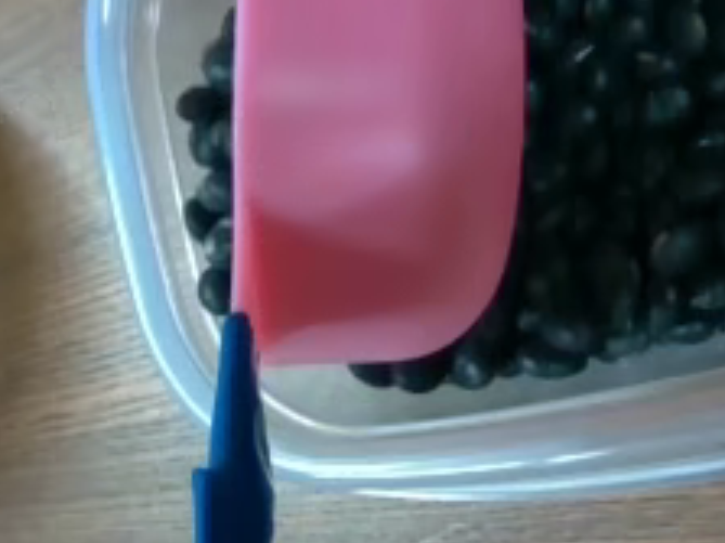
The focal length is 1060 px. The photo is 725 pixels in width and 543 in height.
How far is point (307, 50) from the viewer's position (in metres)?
0.12

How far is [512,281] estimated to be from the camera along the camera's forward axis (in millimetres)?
182

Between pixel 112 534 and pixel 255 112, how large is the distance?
194mm

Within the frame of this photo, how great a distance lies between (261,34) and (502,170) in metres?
0.03

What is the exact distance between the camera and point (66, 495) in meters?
0.29

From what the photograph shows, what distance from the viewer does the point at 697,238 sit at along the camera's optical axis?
166 mm

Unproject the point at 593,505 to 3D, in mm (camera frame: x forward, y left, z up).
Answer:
(214, -45, -47)

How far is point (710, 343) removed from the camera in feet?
0.56

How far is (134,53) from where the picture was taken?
18.2 cm

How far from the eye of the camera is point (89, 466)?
0.29 meters

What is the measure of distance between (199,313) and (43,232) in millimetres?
139

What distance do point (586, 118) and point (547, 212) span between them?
0.057ft

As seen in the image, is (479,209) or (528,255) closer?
(479,209)

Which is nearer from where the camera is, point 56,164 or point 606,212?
point 606,212

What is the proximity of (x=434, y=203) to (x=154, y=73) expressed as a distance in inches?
2.94

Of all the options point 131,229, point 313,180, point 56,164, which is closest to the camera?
point 313,180

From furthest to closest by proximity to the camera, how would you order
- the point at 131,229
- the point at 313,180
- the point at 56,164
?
1. the point at 56,164
2. the point at 131,229
3. the point at 313,180

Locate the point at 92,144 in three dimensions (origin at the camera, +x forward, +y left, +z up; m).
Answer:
(0.286, 0.075, 0.035)

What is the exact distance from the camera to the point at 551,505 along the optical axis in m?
0.22

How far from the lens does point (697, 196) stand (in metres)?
0.17

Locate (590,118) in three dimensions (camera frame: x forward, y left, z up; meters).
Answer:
(0.183, -0.038, 0.026)

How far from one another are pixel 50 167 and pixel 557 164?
165 millimetres
